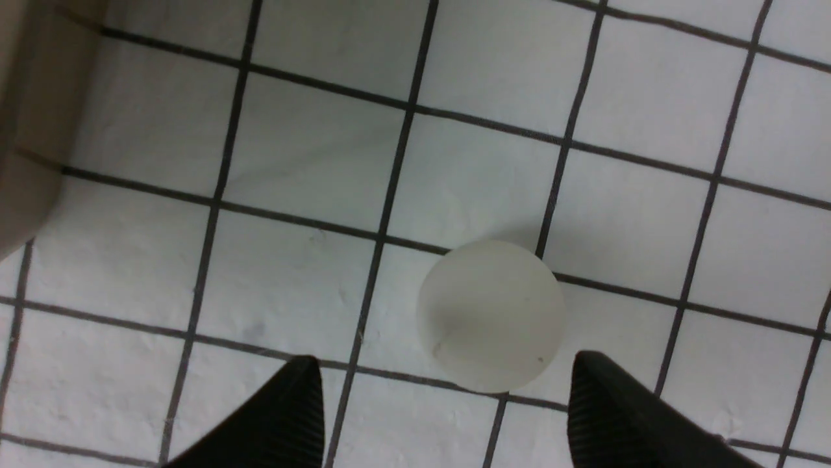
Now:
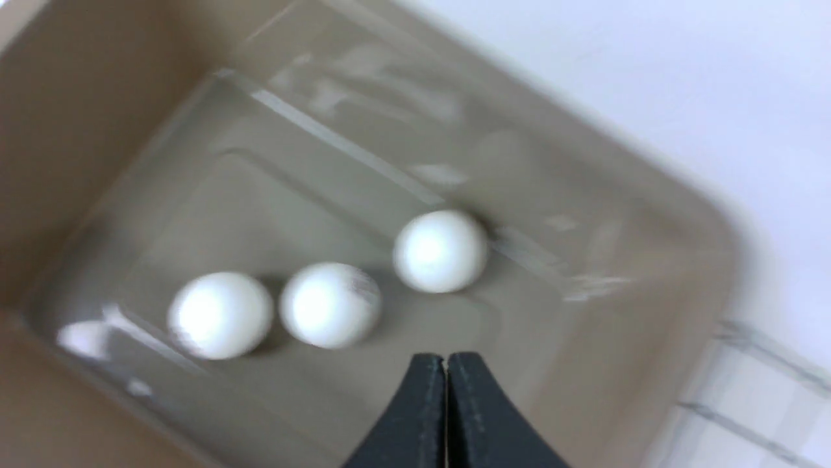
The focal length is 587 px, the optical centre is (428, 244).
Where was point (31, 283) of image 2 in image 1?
out of view
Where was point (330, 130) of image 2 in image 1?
out of view
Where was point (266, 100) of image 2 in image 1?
out of view
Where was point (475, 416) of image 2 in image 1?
on the gripper
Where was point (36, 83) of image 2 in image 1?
out of view
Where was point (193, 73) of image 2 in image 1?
out of view
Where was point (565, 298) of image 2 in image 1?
out of view
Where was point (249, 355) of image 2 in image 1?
out of view
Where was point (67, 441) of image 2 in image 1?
out of view
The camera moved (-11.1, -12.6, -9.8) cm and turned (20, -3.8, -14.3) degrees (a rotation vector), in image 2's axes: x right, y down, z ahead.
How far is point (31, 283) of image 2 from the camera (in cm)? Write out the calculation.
In image 1: out of view, so can't triangulate
Estimated depth ≈ 28.1 cm
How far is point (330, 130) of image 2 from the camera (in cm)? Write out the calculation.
In image 1: out of view, so can't triangulate
Estimated depth ≈ 30.5 cm
